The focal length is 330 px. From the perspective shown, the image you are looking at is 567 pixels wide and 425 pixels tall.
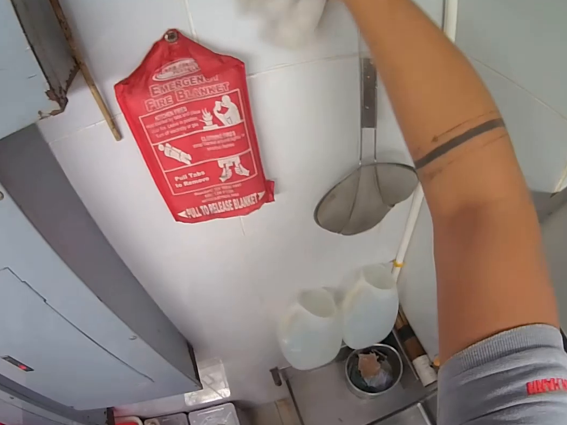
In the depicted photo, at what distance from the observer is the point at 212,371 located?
59.56 inches

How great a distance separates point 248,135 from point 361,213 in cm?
28.3

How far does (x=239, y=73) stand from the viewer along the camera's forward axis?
0.365 m

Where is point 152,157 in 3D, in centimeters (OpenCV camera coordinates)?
(-17.0, -7.1, 40.5)

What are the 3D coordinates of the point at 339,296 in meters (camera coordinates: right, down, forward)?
(0.164, 0.246, 0.944)

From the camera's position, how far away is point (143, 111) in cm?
35.5

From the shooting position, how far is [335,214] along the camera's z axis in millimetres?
595

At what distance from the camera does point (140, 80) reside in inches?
13.26

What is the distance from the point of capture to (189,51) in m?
0.335

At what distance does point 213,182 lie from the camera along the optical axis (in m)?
0.454

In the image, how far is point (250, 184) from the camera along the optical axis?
0.475 meters

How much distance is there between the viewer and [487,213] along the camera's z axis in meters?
0.207

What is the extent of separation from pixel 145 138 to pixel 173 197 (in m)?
0.104

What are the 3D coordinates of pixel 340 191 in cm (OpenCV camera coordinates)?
(9.6, -3.6, 55.2)
